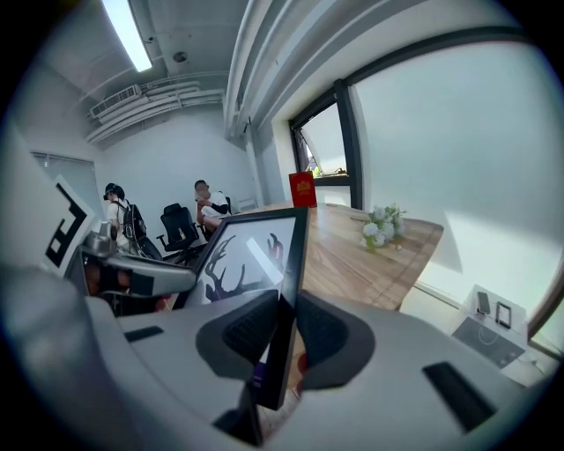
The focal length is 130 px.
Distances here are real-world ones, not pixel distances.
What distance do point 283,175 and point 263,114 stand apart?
964mm

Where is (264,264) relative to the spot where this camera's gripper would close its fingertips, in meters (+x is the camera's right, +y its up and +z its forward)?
(-0.015, 0.011, 0.027)

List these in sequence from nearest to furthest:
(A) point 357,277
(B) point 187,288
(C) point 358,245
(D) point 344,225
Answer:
1. (B) point 187,288
2. (A) point 357,277
3. (C) point 358,245
4. (D) point 344,225

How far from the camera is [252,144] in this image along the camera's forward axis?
1.96 meters

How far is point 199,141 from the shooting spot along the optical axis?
1.91 m

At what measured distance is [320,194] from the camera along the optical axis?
158.8 cm

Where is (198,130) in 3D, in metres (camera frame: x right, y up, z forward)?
(-1.570, 1.672, 1.846)

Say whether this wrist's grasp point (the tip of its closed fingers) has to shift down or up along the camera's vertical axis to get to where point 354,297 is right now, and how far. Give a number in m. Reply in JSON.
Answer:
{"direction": "down", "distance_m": 0.094}

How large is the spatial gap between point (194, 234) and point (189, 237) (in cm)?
11.7

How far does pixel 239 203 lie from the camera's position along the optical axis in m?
2.46

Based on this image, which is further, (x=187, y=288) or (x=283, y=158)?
(x=283, y=158)

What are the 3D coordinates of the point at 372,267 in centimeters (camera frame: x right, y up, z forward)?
(21.7, -11.0, 29.3)

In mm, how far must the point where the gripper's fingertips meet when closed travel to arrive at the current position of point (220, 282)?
76

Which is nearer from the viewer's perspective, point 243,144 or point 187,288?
point 187,288

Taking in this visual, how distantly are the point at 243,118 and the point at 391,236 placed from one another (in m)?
2.08

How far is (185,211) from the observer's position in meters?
2.00

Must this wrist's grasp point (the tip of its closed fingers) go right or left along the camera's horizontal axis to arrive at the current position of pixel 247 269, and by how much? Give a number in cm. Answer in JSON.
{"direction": "left", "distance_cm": 3.4}

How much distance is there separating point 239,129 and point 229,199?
118.6 centimetres

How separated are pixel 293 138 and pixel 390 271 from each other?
184.3 cm

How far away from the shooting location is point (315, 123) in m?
1.33

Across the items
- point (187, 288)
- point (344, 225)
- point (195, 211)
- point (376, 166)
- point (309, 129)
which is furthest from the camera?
point (195, 211)

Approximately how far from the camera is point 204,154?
200.2 cm

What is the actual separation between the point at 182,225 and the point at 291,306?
2564 mm

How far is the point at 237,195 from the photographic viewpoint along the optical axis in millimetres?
2420

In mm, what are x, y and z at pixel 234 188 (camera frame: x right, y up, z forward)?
(-966, 657, 2370)

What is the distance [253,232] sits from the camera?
0.16m

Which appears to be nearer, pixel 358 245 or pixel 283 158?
pixel 358 245
